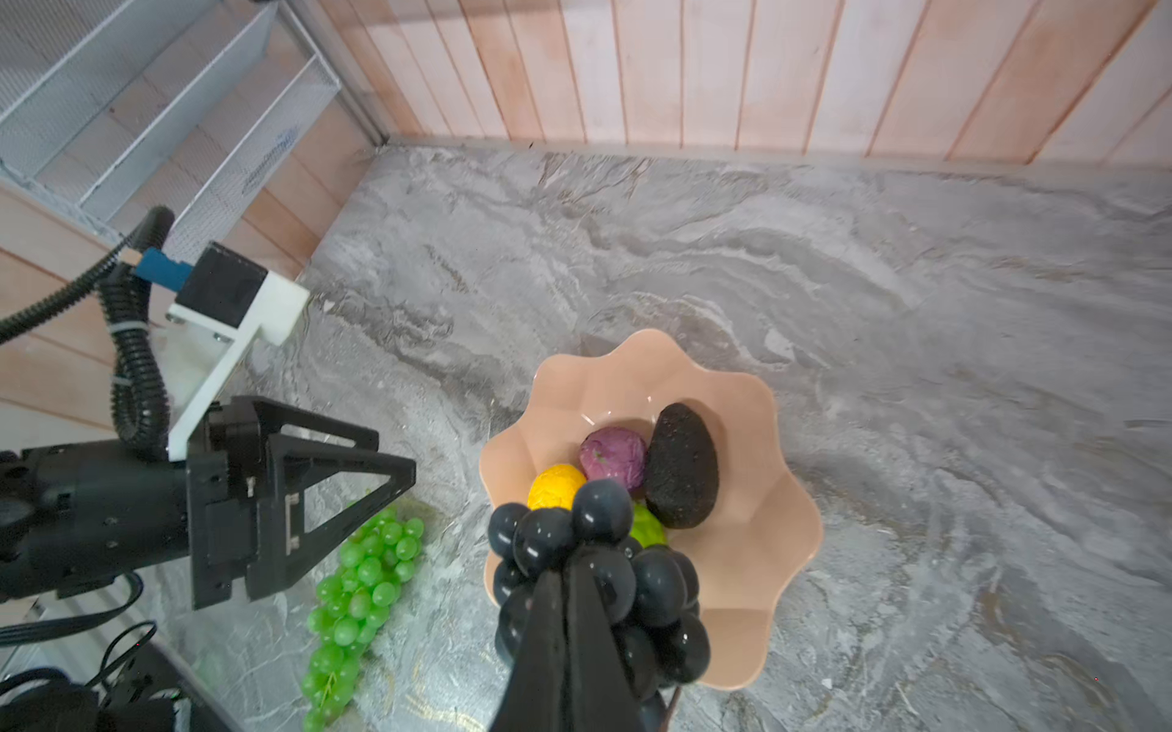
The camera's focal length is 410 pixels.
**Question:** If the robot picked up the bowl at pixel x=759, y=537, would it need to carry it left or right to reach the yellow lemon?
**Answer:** Left

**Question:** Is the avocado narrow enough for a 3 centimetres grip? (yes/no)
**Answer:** No

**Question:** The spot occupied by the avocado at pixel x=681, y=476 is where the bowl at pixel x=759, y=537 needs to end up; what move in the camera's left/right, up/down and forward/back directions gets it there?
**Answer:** Left 5.3 centimetres, then up 3.8 centimetres, then forward 1.2 centimetres

